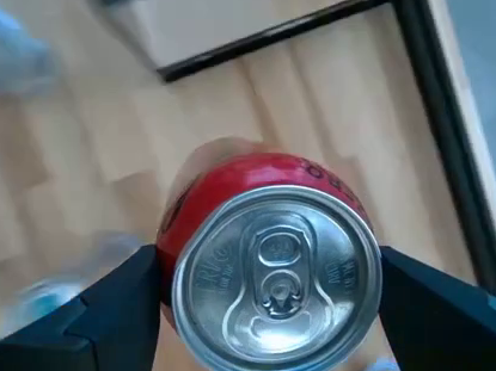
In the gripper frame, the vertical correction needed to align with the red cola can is 0.9 centimetres up.
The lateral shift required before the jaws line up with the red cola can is 0.3 centimetres to the left.
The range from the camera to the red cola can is 9.2 centimetres.
